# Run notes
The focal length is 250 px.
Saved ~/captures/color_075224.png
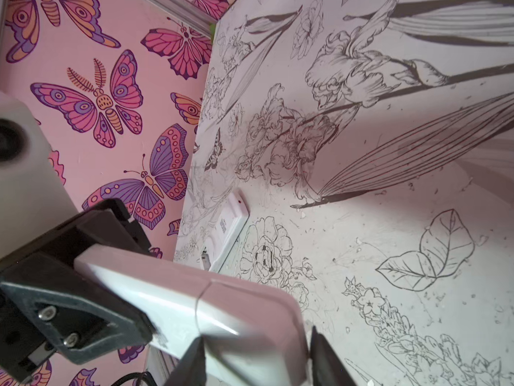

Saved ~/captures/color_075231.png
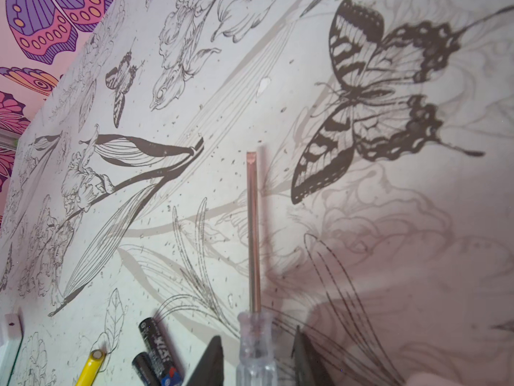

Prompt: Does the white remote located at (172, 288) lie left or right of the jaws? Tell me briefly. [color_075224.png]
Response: I'd say left.

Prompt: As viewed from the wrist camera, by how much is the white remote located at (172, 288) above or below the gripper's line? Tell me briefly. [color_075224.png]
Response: Estimate: 0.017 m up.

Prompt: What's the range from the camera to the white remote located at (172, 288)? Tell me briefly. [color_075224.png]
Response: Close to 0.098 m.

